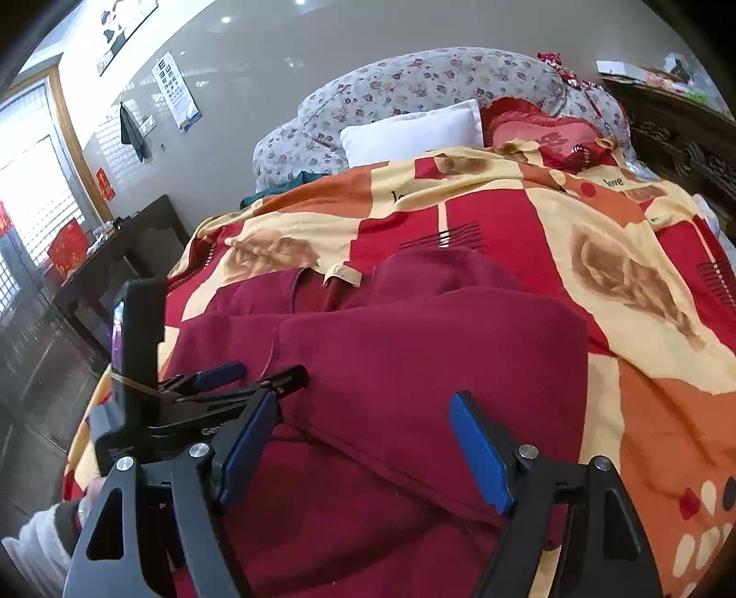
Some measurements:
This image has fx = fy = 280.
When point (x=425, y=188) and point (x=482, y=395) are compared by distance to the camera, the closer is point (x=482, y=395).
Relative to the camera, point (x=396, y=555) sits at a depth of 12 cm.
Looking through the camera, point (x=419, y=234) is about 36 cm away.
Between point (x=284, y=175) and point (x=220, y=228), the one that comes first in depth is point (x=220, y=228).
